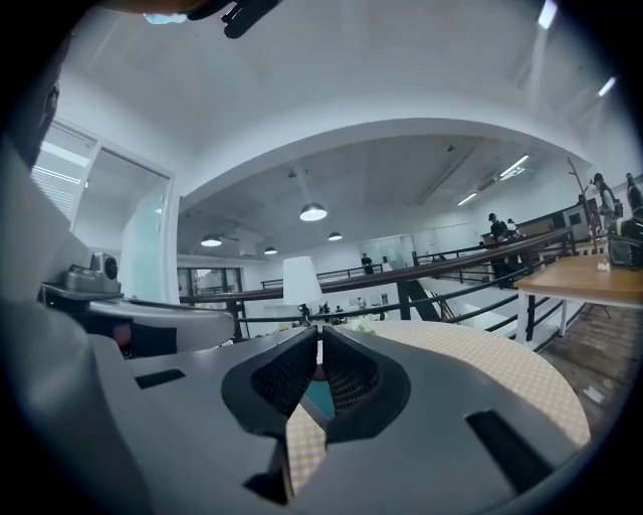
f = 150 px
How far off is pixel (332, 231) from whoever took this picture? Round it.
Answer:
18 feet.
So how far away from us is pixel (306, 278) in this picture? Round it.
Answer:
2 feet.
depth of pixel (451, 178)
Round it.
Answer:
11 feet.
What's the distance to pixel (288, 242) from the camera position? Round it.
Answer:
19 feet.
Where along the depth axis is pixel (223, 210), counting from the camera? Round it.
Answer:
12 feet.
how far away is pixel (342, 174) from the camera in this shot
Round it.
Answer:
11 feet.
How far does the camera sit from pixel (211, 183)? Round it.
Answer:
4 feet.
